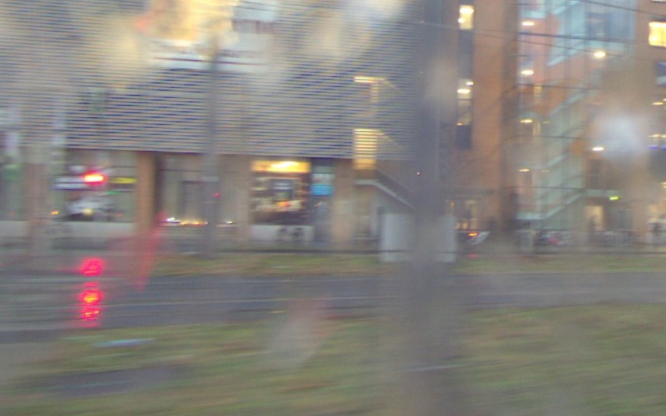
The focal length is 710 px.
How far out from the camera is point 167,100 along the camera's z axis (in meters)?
41.0

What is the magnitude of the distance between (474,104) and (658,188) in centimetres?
1486

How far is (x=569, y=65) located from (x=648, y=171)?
10.8m

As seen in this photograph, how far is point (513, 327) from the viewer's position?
872 cm

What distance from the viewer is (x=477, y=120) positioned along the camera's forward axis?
47711 millimetres

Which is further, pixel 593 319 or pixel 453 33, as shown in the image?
pixel 593 319

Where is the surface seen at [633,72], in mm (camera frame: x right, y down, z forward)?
(21300, -9308, 48142)

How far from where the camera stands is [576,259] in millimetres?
20843

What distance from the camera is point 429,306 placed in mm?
4093

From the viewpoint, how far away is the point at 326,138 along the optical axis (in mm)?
41497

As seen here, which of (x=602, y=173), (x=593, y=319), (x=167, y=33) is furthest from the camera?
(x=167, y=33)

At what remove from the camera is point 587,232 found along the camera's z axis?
4295 centimetres

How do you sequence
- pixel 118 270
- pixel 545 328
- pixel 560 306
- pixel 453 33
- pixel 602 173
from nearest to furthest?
1. pixel 453 33
2. pixel 545 328
3. pixel 560 306
4. pixel 118 270
5. pixel 602 173

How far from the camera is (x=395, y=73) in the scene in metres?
41.4

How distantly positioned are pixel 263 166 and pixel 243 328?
110ft

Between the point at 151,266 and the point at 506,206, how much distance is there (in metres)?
34.3

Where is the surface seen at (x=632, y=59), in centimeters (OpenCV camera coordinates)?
(2131, -1027, 4822)

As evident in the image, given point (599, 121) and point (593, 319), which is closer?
point (593, 319)

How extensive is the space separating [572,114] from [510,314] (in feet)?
130

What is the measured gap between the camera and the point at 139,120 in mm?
41429

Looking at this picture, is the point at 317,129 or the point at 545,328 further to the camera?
the point at 317,129

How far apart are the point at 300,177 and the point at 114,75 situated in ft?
36.2

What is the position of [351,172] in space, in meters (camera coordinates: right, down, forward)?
(1.17, -2.00, 42.11)
